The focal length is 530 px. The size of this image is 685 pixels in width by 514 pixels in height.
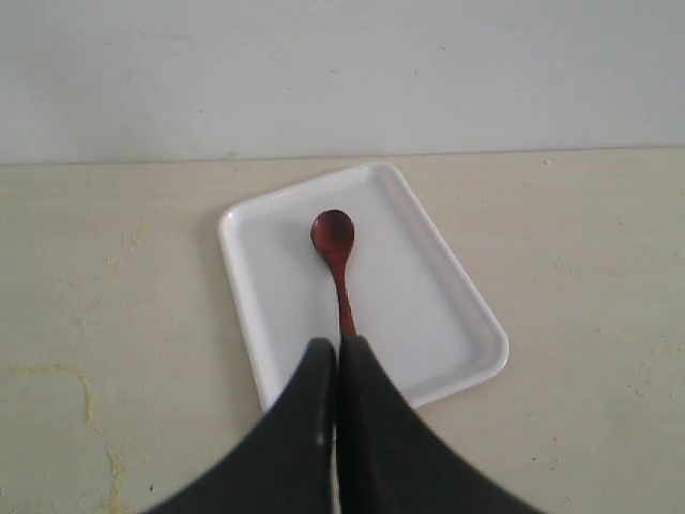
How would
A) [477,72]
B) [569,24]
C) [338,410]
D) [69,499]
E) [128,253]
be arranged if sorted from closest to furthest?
[338,410]
[69,499]
[569,24]
[477,72]
[128,253]

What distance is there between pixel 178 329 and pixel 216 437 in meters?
0.113

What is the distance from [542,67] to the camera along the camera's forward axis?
495 mm

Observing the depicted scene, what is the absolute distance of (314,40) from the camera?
488 mm

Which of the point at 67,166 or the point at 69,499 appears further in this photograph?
the point at 67,166

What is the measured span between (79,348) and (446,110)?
417 mm

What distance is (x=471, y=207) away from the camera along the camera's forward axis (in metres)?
0.539

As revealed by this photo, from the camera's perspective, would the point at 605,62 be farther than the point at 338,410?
Yes

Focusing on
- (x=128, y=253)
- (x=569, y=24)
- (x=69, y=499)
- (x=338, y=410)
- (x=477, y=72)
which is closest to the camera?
(x=338, y=410)

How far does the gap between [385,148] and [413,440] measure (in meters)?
0.522

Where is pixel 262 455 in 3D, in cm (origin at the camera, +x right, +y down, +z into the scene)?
(-1.0, 3.0, 7.2)

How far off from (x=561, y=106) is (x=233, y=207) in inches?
13.83

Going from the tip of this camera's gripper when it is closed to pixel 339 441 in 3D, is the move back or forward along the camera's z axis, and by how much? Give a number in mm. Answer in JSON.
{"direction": "back", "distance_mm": 22}

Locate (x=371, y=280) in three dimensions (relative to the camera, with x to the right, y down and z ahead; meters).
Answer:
(0.030, 0.042, 0.489)

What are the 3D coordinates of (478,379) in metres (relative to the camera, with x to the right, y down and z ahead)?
(0.107, 0.111, 0.408)

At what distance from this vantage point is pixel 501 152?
1.915ft

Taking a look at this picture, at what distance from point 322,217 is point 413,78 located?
6.35 inches

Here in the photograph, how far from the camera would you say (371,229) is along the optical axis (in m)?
0.532

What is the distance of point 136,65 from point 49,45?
0.266ft

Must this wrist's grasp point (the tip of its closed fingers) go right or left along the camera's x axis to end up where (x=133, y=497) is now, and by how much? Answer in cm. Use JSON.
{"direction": "left", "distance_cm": 14.9}

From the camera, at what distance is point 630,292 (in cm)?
45.1

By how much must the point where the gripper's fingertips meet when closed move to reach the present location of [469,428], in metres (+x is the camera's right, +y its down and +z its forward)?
(0.096, 0.110, 0.269)

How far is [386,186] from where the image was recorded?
0.568 m

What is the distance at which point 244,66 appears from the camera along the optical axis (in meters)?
0.515

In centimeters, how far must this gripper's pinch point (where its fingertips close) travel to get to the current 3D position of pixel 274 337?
34.7

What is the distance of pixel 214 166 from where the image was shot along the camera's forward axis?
628 millimetres

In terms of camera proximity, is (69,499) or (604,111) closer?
(69,499)
